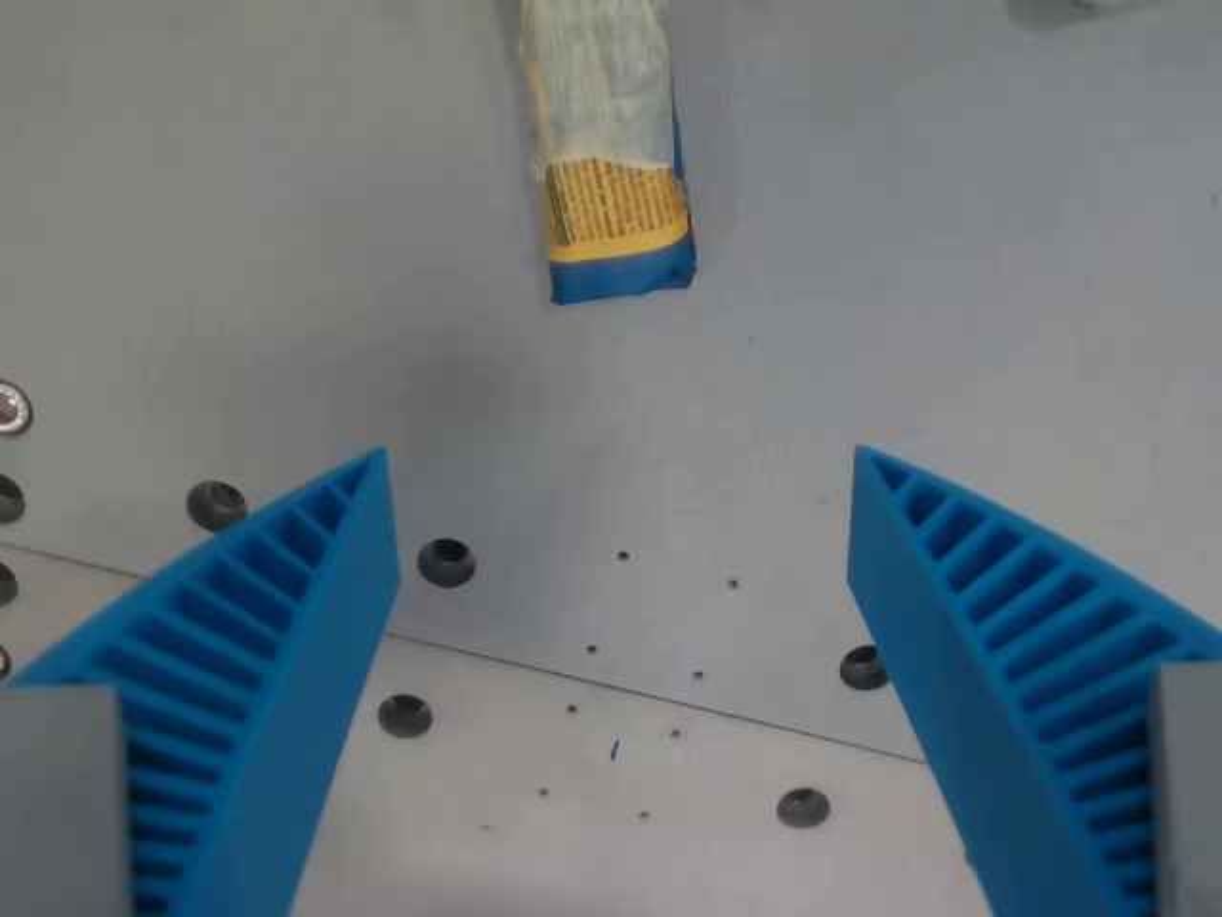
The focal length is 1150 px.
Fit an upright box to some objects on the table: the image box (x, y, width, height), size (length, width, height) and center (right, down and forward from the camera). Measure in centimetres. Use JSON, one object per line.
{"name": "blue and yellow packet", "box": [542, 120, 155, 186], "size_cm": [3.7, 3.6, 2.5], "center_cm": [0.1, -6.1, 29.7]}

